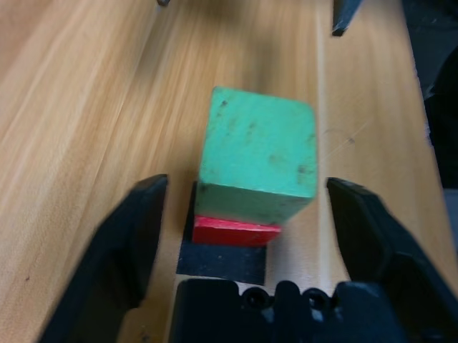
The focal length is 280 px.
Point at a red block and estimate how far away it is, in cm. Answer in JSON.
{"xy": [210, 230], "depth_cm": 13.4}
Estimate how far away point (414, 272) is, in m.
0.074
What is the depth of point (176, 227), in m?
0.164
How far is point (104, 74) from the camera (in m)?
0.205
